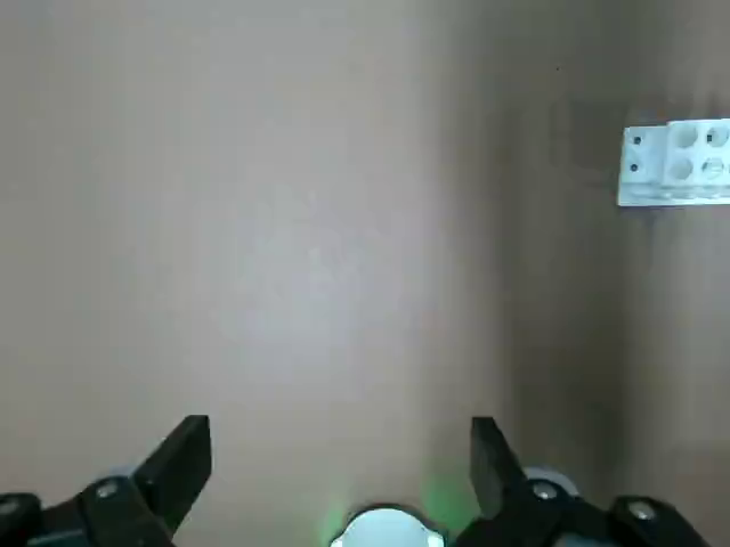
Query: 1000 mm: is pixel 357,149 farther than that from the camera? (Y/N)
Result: N.
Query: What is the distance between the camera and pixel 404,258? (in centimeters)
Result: 61.1 cm.
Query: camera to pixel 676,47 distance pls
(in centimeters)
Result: 53.3 cm.
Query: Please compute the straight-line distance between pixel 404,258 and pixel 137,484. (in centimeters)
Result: 52.2 cm.
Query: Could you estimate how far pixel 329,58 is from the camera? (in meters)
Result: 0.548 m.
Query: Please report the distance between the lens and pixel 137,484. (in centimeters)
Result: 10.6 cm.
